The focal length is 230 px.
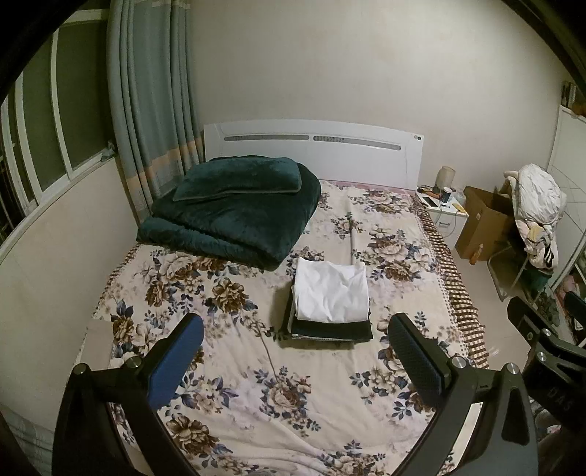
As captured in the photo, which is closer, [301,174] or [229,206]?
[229,206]

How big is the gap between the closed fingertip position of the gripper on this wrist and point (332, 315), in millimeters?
489

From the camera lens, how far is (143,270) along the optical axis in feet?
2.807

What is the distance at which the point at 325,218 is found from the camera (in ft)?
3.971

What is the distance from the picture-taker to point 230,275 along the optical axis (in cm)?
88.0

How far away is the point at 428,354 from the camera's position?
3.03 inches

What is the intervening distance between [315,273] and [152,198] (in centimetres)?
118.8

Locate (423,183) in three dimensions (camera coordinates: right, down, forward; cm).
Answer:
(109.0, -54.9, 160.4)

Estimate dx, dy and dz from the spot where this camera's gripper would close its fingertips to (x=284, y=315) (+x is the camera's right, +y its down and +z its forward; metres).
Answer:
(-0.036, 0.199, 0.624)

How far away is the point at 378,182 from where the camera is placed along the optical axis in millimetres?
1589

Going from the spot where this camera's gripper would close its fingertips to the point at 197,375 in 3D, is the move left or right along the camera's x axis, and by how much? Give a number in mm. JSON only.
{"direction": "left", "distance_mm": 299}

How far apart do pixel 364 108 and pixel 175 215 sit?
1.421m

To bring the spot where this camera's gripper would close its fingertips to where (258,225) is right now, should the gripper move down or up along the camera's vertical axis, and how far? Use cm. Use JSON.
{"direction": "up", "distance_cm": 12.7}

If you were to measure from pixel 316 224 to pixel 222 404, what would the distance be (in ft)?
3.060

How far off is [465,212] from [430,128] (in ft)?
2.344

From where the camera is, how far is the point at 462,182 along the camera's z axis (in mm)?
1513

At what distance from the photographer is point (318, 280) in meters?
0.657

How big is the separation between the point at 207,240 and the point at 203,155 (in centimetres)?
114.1

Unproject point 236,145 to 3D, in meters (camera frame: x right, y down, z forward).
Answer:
(-0.467, -0.814, 1.602)

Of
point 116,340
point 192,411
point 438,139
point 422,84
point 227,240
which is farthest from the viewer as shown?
point 438,139

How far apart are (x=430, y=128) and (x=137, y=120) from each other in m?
2.015

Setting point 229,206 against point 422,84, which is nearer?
point 229,206

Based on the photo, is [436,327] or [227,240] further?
[227,240]

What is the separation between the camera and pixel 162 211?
100.0cm

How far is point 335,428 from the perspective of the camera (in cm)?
45.8

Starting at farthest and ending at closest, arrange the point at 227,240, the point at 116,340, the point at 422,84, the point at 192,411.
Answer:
the point at 422,84, the point at 227,240, the point at 116,340, the point at 192,411

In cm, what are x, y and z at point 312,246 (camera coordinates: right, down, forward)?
(8.4, -0.8, 102.7)
